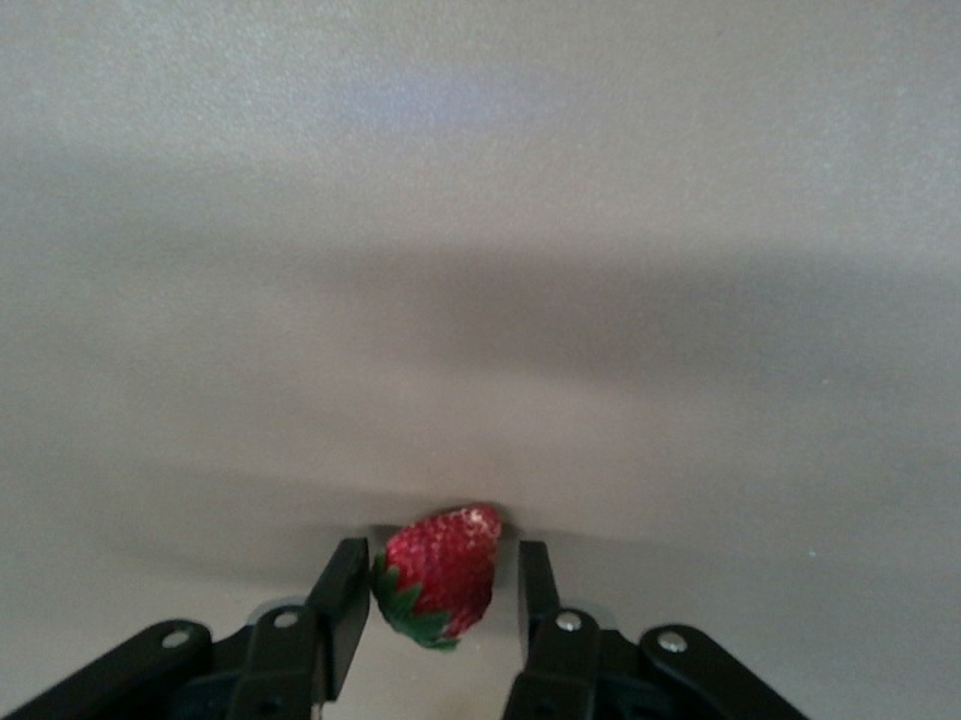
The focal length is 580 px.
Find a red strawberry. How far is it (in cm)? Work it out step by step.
Pixel: (431, 581)
Opposite edges: (423, 644), (441, 514)
Apparent size = √((441 - 423)² + (644 - 514)²) = 131 px
True size ≈ 3.2 cm
Depth = focal length · true size / apparent size = 580 · 3.2 / 131 = 14.2 cm
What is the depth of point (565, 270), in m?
0.141
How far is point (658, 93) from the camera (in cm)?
12.9
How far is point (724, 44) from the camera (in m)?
0.126
